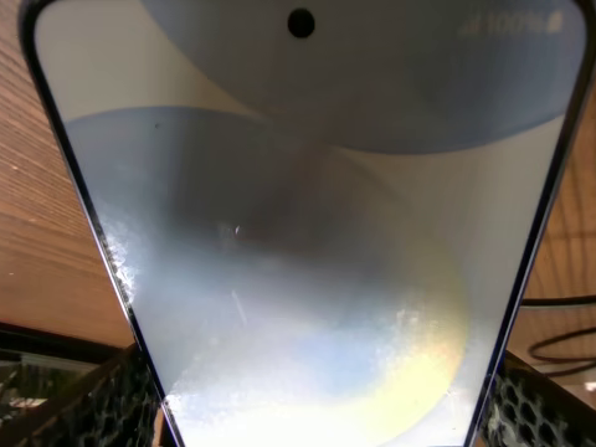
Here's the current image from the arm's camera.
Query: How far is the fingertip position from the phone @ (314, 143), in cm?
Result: Roughly 5.8 centimetres.
